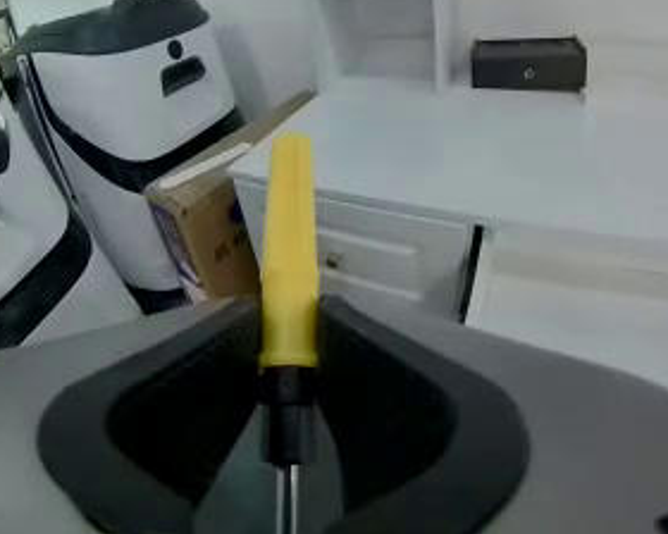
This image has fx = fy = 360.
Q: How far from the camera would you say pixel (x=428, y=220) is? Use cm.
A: 46.6 centimeters
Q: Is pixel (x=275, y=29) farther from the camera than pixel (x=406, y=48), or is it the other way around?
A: pixel (x=275, y=29)
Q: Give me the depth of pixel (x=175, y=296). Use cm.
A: 109.8 centimeters
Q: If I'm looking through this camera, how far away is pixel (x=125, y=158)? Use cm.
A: 78.8 centimeters
